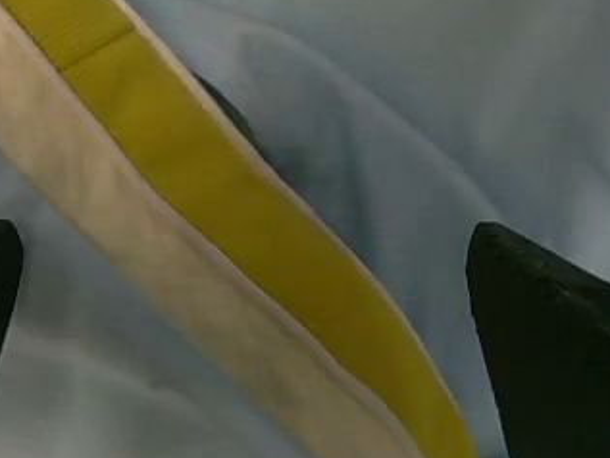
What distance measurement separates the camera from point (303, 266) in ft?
0.524

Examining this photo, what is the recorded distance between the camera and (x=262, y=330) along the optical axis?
15.9cm

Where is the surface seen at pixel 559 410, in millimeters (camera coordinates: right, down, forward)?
(35, 25, 107)

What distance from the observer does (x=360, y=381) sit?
0.165 metres

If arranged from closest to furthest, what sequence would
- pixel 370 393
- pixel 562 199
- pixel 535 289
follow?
pixel 535 289 < pixel 370 393 < pixel 562 199

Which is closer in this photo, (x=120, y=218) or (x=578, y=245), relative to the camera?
(x=120, y=218)

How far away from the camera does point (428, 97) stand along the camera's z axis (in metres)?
0.216

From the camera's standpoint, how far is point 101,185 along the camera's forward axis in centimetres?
14.9

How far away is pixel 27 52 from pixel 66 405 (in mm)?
80

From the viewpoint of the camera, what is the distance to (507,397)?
0.131 m

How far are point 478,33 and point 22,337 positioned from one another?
0.476ft

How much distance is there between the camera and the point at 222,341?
0.520 ft

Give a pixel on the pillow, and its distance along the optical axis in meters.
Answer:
[35,124], 0.144 meters

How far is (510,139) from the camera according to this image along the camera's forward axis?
0.222 metres

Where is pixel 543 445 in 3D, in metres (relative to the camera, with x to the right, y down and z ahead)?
(0.034, 0.031, 0.114)

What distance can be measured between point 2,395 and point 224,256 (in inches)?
2.47

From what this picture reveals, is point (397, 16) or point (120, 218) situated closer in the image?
point (120, 218)

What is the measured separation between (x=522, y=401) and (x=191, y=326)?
0.068m
